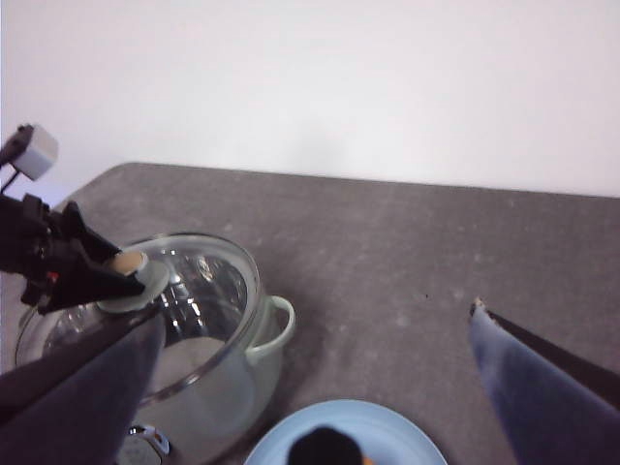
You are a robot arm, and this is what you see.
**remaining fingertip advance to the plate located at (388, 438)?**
0.216 metres.

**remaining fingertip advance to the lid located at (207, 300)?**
0.365 metres.

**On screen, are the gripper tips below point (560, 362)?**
No.

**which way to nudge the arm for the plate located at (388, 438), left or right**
Right.

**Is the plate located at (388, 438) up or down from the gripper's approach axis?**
Down.

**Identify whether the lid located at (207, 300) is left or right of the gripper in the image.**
Left.

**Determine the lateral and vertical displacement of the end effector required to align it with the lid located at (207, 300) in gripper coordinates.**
0.137 metres to the left, 0.208 metres down.

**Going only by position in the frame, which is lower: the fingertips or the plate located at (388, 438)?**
The plate located at (388, 438).

